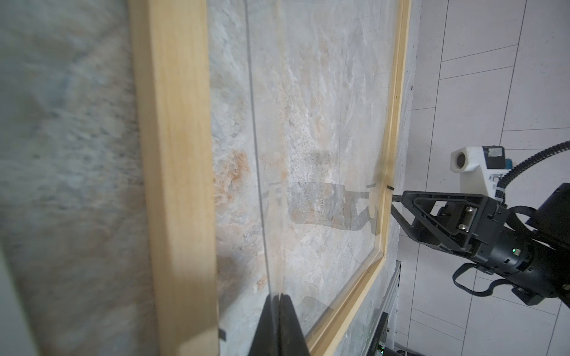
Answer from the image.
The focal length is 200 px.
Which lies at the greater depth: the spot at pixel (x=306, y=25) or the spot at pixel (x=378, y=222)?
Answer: The spot at pixel (x=378, y=222).
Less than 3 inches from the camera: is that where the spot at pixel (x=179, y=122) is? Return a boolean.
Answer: True
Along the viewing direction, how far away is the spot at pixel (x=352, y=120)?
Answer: 7.8 inches.
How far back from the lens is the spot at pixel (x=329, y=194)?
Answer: 6.9 inches.
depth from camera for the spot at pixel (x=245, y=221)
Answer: 3.8 inches.
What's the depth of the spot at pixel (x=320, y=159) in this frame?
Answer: 6.1 inches.
